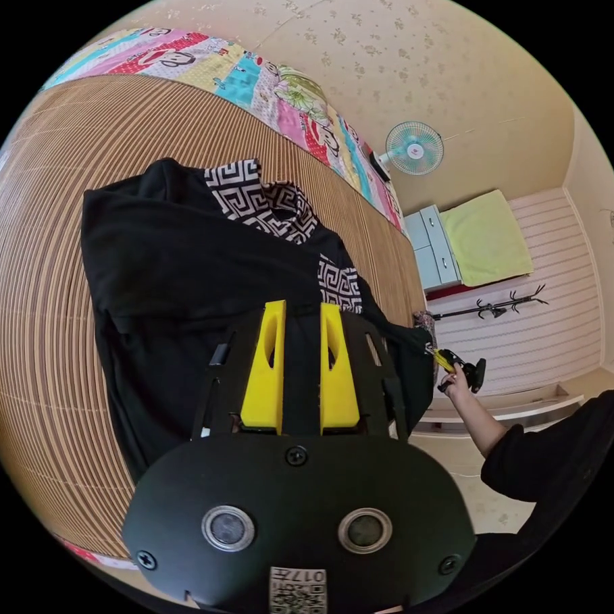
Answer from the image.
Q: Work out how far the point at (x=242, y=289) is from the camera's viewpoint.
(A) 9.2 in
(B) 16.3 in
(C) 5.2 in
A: A
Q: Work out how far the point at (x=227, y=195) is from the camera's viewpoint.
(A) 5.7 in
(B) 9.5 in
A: B
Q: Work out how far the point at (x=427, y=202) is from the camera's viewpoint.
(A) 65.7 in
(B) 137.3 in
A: A
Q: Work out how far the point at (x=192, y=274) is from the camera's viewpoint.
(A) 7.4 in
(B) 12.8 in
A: A
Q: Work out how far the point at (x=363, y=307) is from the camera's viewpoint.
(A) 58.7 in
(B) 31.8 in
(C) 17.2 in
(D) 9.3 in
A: C
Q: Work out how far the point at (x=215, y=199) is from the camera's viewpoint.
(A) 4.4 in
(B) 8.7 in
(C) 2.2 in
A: B
